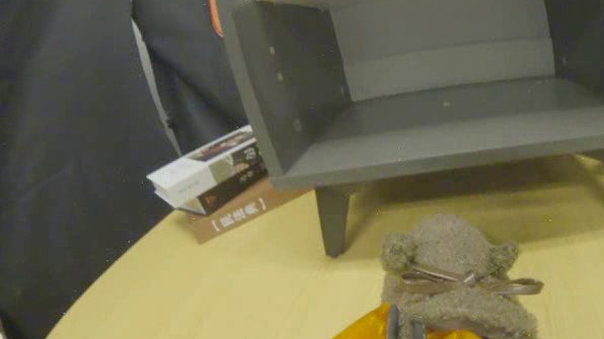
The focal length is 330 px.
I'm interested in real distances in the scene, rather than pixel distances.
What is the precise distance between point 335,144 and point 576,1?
35.7cm

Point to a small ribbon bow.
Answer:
(466, 280)

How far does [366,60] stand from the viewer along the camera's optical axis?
485 mm

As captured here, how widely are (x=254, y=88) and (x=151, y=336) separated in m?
0.338

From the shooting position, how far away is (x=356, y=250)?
1.241 feet

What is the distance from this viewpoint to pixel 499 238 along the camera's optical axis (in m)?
0.304

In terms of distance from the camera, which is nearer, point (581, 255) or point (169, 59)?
point (581, 255)

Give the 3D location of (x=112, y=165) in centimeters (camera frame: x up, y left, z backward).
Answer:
(2.1, 52.9, -80.6)

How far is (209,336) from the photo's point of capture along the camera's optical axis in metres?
0.303

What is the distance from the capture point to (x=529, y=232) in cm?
29.4

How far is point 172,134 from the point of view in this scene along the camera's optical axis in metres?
1.023

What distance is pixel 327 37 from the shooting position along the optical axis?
451mm

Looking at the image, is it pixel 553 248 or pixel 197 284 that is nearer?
pixel 553 248

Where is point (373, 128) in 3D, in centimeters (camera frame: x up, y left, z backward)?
(5.4, -7.8, -36.3)

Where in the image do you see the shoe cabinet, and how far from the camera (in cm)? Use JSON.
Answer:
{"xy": [440, 11], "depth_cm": 41.0}

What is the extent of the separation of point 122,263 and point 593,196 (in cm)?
78.2

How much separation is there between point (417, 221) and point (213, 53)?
2.308ft

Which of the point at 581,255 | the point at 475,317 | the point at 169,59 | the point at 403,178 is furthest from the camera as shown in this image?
the point at 169,59

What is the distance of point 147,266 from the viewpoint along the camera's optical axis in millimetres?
506
